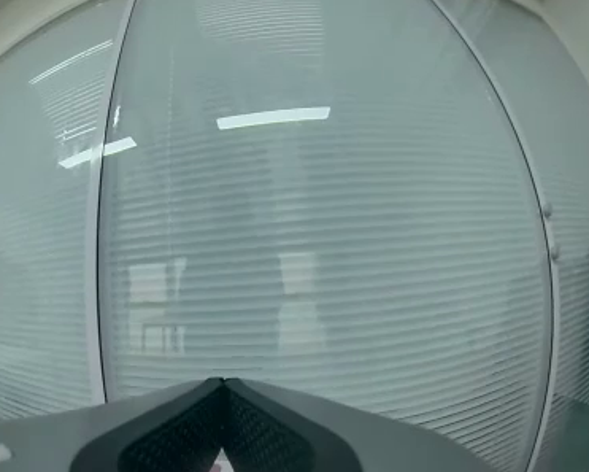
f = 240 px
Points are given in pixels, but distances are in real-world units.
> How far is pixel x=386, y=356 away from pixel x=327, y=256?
21.7 cm
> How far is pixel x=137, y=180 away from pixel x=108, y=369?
41.0 cm
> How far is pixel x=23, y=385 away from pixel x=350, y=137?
99.8 cm
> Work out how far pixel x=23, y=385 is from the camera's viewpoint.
28.6 cm
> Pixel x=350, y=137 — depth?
49.8 cm
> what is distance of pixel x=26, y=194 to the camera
38.9 cm
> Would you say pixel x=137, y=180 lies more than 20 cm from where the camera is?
yes
